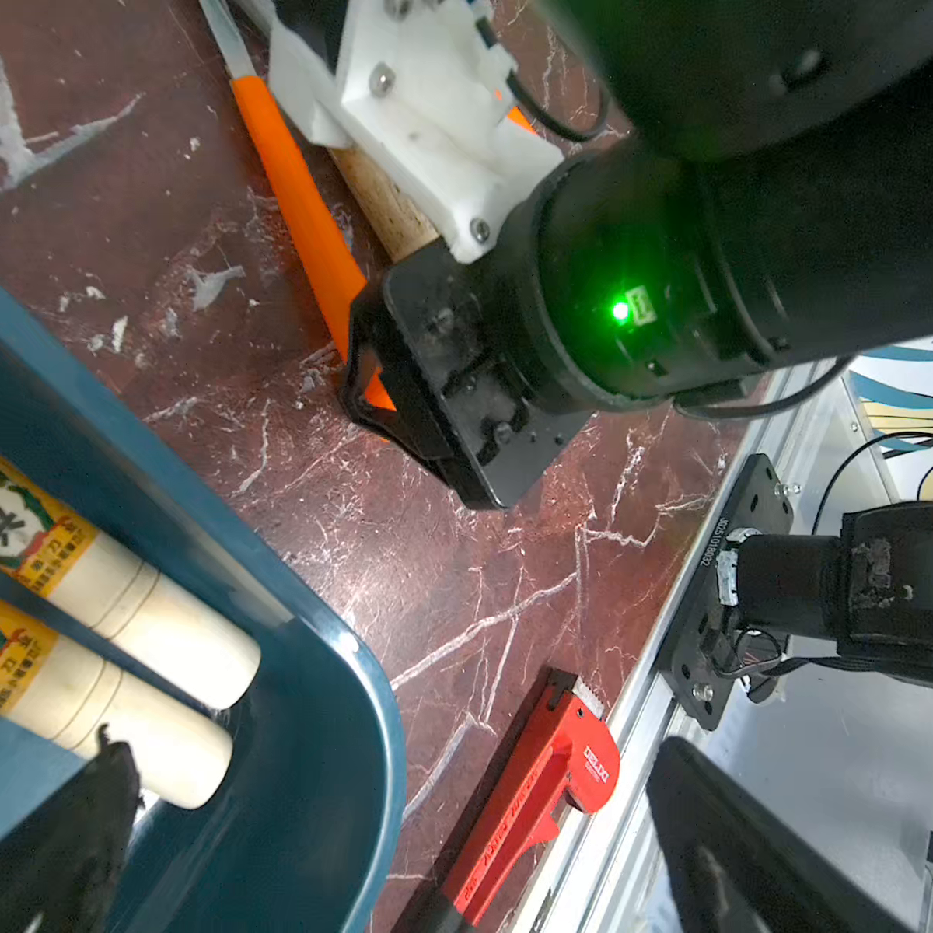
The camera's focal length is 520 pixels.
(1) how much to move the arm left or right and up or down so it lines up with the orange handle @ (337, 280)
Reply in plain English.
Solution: Needs 2.2 cm to the left and 5.6 cm up to point at the orange handle @ (337, 280).
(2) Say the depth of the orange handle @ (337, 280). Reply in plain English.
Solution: 20.9 cm from the camera.
